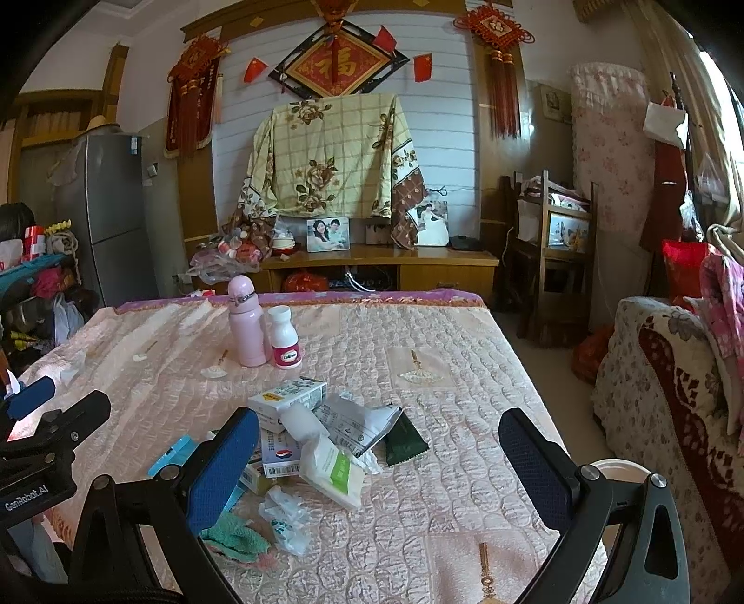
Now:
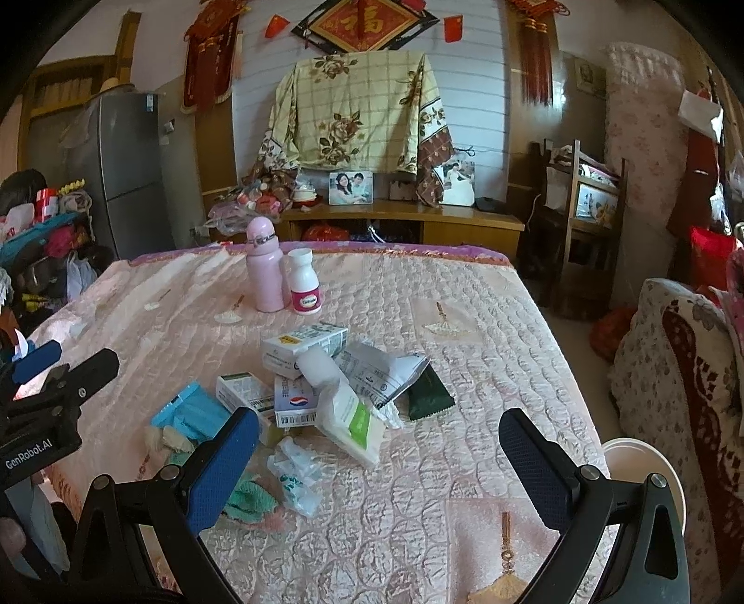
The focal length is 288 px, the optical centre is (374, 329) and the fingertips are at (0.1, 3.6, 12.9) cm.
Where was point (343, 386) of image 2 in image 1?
[323, 440]
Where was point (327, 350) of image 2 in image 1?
[308, 404]
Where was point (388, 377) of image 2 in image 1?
[364, 429]
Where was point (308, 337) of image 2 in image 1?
[289, 393]
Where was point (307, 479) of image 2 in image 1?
[296, 523]
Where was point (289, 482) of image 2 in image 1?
[279, 526]
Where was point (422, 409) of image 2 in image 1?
[398, 455]
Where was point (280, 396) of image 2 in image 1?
[266, 449]
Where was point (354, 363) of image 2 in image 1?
[333, 416]
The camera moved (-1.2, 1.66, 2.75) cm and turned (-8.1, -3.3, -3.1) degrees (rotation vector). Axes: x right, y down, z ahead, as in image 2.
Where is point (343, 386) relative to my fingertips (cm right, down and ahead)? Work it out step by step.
Same point in image 1: (323, 440)
Lens distortion: small
With the camera's turn undone = (323, 440) rotated by (8.1, 3.3, 3.1) degrees = (337, 392)
Shift in x = 337 − 343 = -6 px, too small to triangulate
Depth by eye ≈ 25.8 cm
Right of the camera = (x − centre x) × depth ÷ focal length = (343 − 374) × 25.8 ÷ 288 = -2.8 cm
Down from the camera = (y − centre y) × depth ÷ focal length = (386 − 329) × 25.8 ÷ 288 = 5.1 cm
Offset = (right, down, depth) − fingertips = (-2.8, 5.1, 25.8) − (0.1, 3.6, 12.9) = (-2.9, 1.5, 12.9) cm
Between the fingers? no
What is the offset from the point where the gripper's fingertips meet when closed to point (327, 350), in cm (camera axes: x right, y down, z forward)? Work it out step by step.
Same point in image 1: (308, 404)
Lens distortion: small
With the camera's turn undone = (308, 404) rotated by (8.1, 3.3, 3.1) degrees = (324, 358)
Shift in y = 358 − 350 = 8 px, too small to triangulate
Depth by eye ≈ 35.3 cm
Right of the camera = (x − centre x) × depth ÷ focal length = (327 − 374) × 35.3 ÷ 288 = -5.8 cm
Down from the camera = (y − centre y) × depth ÷ focal length = (350 − 329) × 35.3 ÷ 288 = 2.6 cm
Offset = (right, down, depth) − fingertips = (-5.8, 2.6, 35.3) − (0.1, 3.6, 12.9) = (-5.9, -1.0, 22.4) cm
Between the fingers? no
